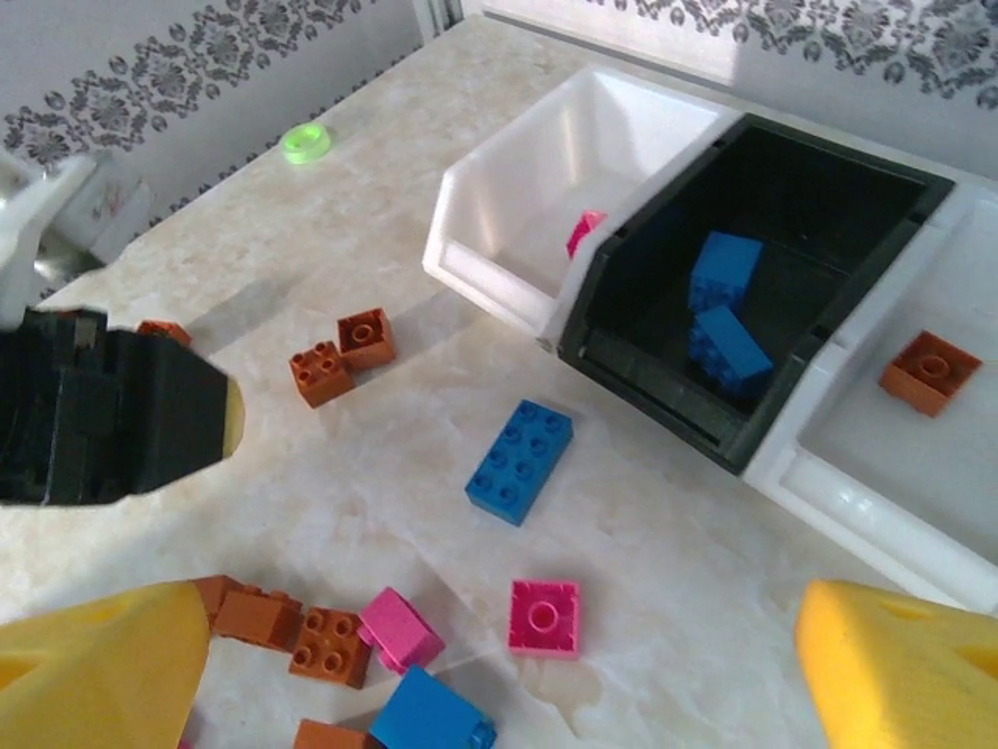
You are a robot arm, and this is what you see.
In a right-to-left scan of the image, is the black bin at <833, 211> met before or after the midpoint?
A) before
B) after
A) before
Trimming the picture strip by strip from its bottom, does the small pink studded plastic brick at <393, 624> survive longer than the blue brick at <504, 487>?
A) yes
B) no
B) no
